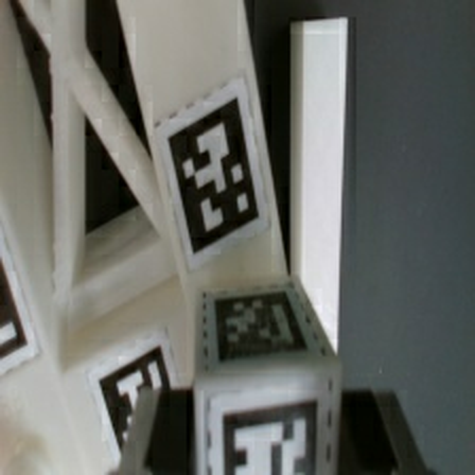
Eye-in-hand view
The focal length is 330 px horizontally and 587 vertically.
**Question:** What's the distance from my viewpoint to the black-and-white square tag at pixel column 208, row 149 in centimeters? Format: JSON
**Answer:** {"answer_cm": 9.3}

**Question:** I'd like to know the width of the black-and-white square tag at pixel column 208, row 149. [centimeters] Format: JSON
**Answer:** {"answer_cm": 2.5}

